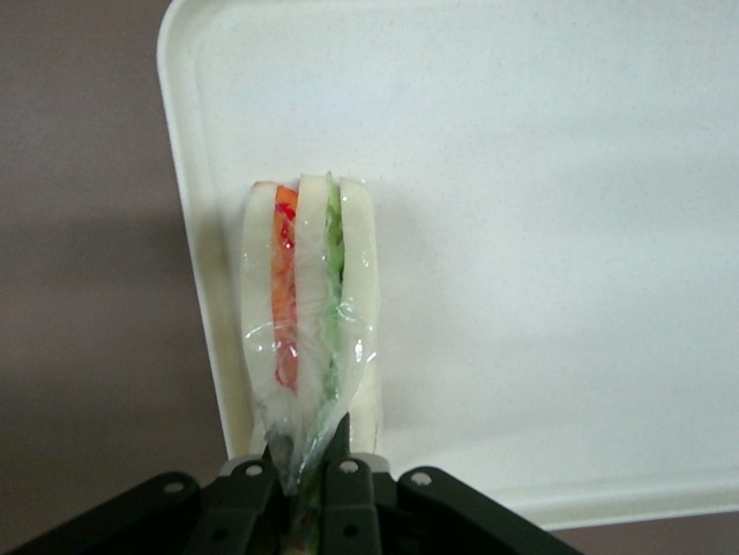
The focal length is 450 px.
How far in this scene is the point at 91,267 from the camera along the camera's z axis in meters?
0.202

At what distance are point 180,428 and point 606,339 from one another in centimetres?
22.0

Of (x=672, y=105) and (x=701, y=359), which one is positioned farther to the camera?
(x=701, y=359)

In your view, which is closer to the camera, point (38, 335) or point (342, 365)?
point (342, 365)

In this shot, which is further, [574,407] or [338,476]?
[574,407]

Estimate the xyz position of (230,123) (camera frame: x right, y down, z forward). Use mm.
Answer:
(-60, -67, 186)

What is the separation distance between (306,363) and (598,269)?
152 millimetres

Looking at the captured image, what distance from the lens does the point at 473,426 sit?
23.3 centimetres

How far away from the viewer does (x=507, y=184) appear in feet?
0.659

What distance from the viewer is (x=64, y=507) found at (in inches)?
9.22

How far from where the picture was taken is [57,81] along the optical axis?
0.595 feet

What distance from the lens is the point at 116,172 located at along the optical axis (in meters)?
0.192

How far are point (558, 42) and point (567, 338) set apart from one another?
135 mm

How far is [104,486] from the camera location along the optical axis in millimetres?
233

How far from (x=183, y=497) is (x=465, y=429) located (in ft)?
0.532

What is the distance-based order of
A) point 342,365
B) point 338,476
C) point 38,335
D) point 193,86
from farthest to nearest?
point 38,335 > point 193,86 > point 342,365 > point 338,476

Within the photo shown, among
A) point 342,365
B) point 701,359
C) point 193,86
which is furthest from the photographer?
point 701,359

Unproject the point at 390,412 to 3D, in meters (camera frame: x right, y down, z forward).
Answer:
(0.009, 0.065, 0.228)

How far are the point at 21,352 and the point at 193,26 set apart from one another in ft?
0.552

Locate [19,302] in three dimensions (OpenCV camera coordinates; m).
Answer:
(-0.162, 0.009, 0.204)

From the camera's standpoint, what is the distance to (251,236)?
0.172 m

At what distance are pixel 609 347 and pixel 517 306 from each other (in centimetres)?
5.4

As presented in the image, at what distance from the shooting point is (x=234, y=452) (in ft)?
0.734
